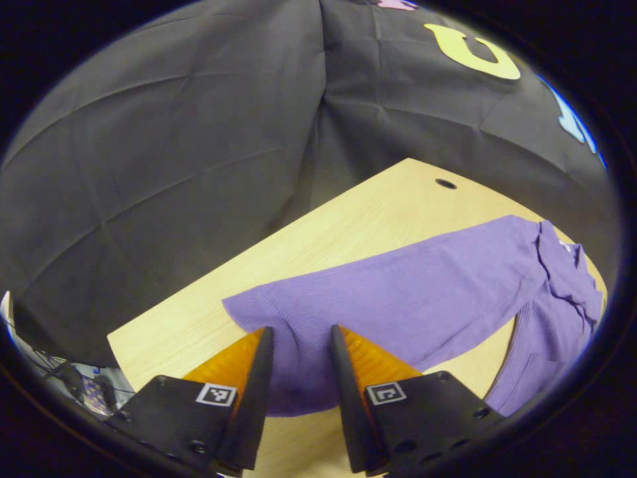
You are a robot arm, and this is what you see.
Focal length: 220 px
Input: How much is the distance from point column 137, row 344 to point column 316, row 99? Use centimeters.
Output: 107.9
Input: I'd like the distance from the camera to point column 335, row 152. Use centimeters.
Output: 91.3
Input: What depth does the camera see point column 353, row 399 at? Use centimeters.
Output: 6.0
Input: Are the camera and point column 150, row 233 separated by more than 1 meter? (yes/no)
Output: No
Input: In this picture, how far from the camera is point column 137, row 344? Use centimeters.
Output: 12.2
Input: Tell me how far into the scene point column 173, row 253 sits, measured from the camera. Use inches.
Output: 23.9
